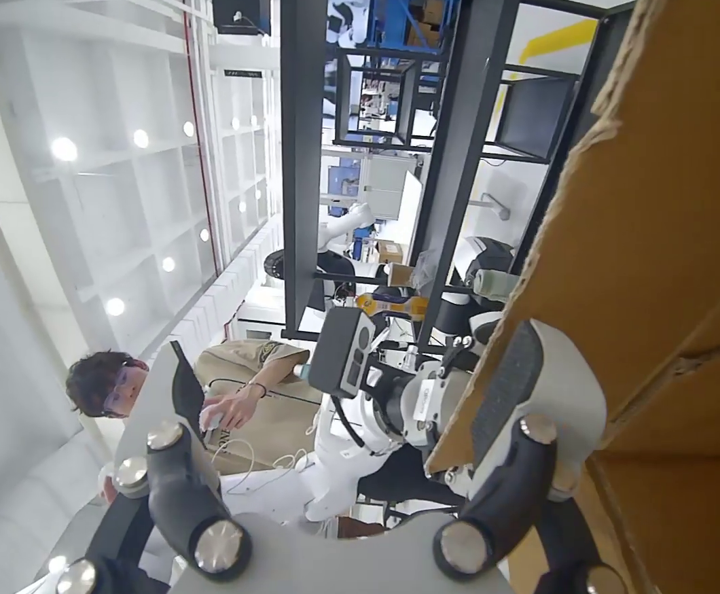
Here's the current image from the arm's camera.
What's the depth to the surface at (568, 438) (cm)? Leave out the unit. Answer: 7.5
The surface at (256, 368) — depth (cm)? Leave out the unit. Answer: 93.6
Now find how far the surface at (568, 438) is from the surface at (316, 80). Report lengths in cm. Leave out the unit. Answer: 80.0
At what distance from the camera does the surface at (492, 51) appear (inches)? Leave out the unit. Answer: 20.5
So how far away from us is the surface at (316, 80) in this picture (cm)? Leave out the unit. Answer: 69.2
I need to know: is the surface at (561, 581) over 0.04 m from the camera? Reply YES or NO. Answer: YES
